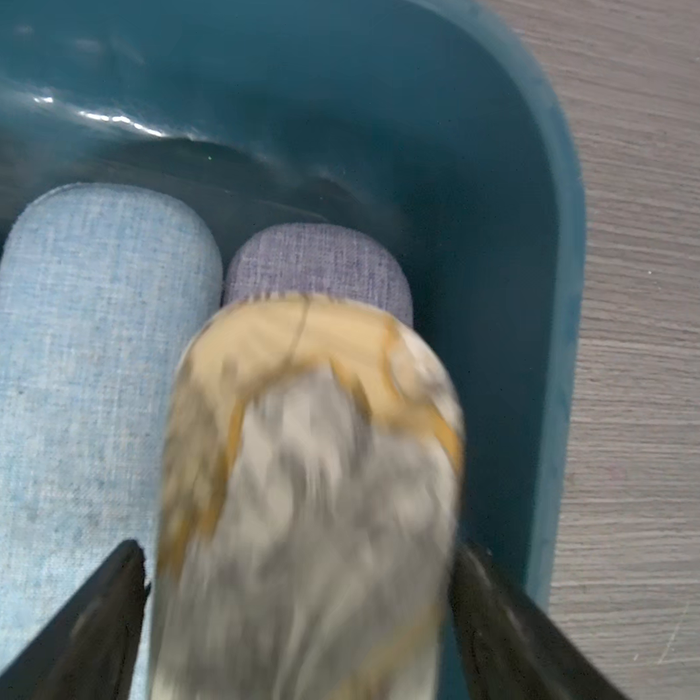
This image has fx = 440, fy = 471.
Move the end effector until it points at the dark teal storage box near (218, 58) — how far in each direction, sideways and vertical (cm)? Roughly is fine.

left by 2, then up by 9

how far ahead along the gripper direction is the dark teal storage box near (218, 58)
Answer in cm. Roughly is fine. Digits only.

7

